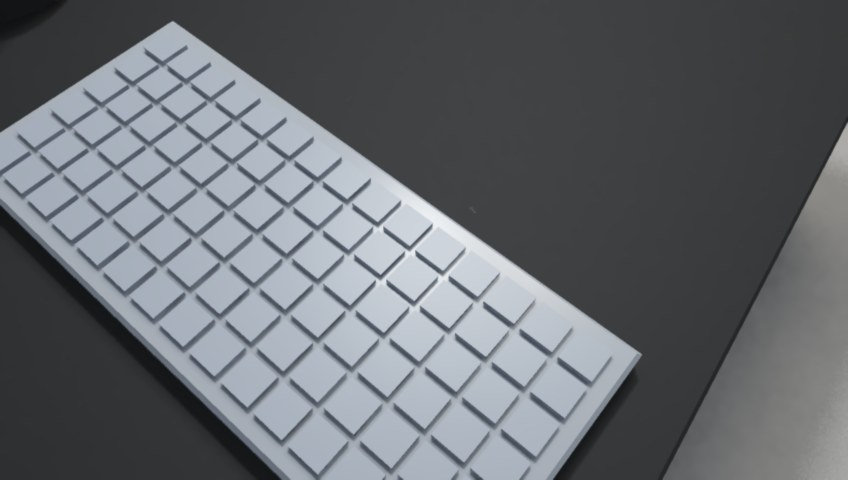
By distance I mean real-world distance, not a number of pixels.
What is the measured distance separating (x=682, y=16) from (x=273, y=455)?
0.335m

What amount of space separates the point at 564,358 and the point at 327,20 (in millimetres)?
243

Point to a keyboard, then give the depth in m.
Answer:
(301, 279), 0.284 m

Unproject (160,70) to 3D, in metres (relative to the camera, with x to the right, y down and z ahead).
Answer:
(-0.136, -0.088, 0.345)

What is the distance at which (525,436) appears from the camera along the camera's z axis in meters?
0.252

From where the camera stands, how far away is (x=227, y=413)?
0.257 meters

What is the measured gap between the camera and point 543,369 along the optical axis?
269 millimetres

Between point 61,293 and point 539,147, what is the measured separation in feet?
0.779

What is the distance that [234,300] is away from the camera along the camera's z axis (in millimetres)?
279

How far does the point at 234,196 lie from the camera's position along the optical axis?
1.003ft

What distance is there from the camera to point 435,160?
340mm

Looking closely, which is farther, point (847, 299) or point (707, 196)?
point (847, 299)

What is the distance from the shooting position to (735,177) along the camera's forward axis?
33.7 cm

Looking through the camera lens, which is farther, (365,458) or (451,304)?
(451,304)

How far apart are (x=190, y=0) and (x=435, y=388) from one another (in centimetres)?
28.3

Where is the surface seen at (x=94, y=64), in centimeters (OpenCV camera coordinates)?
(-18.3, -9.7, 37.0)

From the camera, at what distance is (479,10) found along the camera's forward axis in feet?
1.306

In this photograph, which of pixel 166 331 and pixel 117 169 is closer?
pixel 166 331
